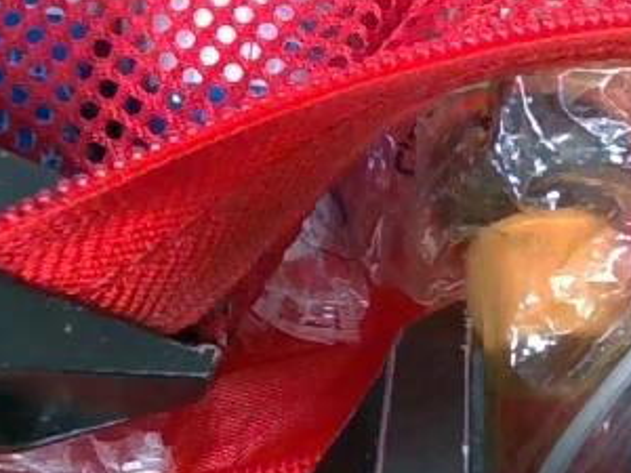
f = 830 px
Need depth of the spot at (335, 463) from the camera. 6.7 centimeters
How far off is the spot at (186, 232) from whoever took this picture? 8.7 centimeters
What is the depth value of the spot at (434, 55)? 8.4 centimeters
